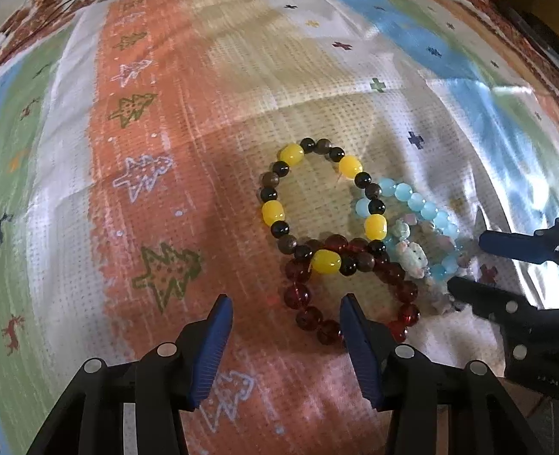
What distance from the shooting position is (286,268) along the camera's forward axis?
0.135m

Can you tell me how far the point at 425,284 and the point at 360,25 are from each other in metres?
0.287

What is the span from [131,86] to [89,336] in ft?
0.646

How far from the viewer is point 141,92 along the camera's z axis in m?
0.175

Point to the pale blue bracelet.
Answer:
[415,219]

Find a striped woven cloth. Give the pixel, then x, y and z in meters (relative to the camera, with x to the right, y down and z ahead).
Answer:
(145,219), at (-0.079, -0.005, 0.140)

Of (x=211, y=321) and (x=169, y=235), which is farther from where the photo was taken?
(x=169, y=235)

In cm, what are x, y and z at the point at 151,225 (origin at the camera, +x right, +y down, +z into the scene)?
(-7.4, -0.1, 13.9)

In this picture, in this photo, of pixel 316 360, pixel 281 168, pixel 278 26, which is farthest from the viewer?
pixel 278 26

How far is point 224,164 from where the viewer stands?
156mm

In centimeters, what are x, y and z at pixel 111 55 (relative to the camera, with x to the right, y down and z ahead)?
(-18.2, -18.8, 19.5)

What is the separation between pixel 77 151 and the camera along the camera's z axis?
0.154 meters

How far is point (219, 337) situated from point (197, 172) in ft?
0.324

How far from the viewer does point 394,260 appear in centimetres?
13.7

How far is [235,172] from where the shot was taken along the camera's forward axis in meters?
0.154

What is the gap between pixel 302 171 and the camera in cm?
15.6

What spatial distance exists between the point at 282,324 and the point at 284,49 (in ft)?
0.721

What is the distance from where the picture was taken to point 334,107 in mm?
173

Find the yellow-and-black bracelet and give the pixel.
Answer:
(316, 207)
